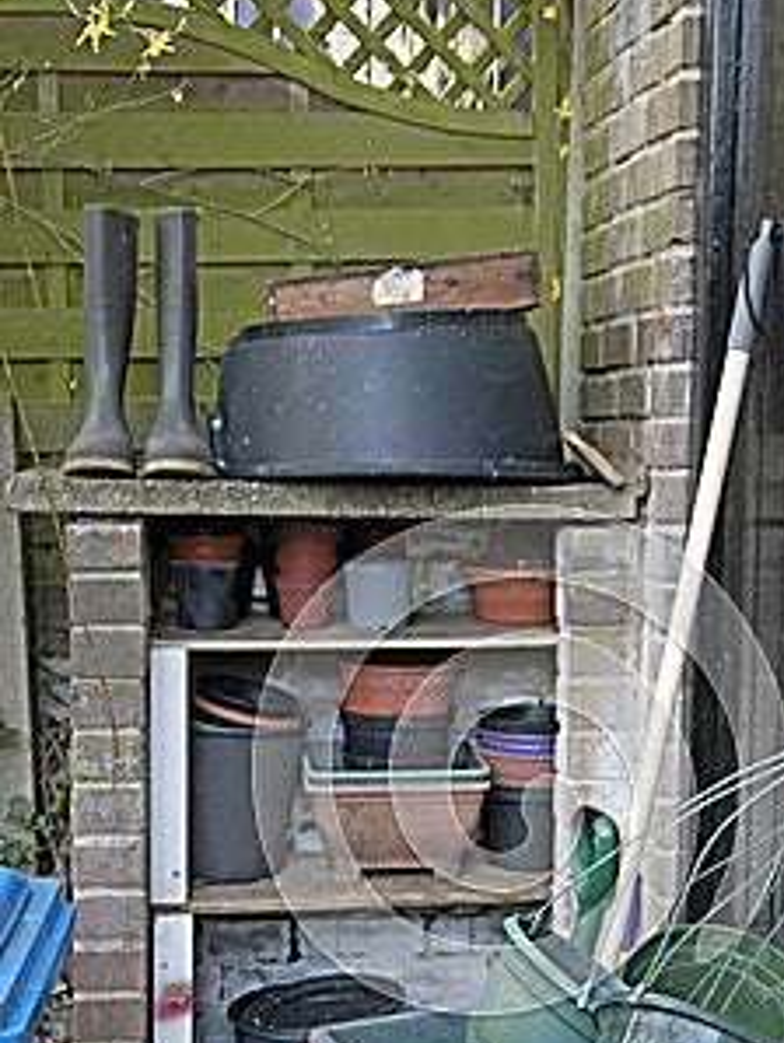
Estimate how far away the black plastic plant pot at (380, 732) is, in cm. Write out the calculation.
Endpoints: (340, 741), (446, 741)
True size ≈ 17.6 cm
Size in pixels = 446 - 340 = 106 px
Focal length ≈ 2070 px
Distance from the camera = focal length · true size / size in pixels = 2070 · 17.6 / 106 = 343.7 cm
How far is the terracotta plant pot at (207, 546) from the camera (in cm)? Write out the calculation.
Endpoints: (169, 544), (244, 547)
True size ≈ 12.3 cm
Size in pixels = √((244 - 169)² + (547 - 544)²) = 75 px
Distance from the camera = focal length · true size / size in pixels = 2070 · 12.3 / 75 = 339.5 cm
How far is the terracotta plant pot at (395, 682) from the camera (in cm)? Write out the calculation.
Endpoints: (343, 708), (449, 657)
True size ≈ 19.5 cm
Size in pixels = √((449 - 343)² + (708 - 657)²) = 118 px
Distance from the camera = focal length · true size / size in pixels = 2070 · 19.5 / 118 = 342.1 cm
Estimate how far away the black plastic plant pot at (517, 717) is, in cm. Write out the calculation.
Endpoints: (477, 725), (557, 725)
True size ≈ 13.8 cm
Size in pixels = 557 - 477 = 80 px
Distance from the camera = focal length · true size / size in pixels = 2070 · 13.8 / 80 = 357.1 cm
